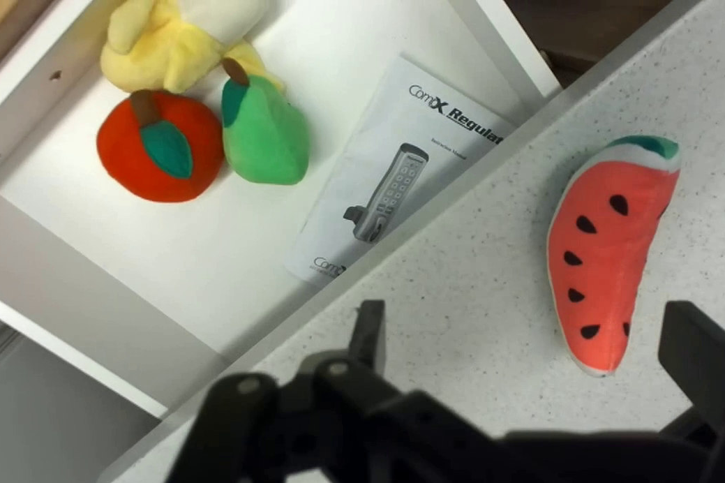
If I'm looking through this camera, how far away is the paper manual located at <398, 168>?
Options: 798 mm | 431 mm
431 mm
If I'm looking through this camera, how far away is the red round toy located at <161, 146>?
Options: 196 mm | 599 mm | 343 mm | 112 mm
343 mm
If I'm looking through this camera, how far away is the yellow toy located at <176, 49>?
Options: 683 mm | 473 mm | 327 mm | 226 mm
327 mm
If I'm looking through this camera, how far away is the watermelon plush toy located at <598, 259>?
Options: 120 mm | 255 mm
255 mm
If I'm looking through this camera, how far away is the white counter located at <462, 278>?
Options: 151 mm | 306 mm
306 mm
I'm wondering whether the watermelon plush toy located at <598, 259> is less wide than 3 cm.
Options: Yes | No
No
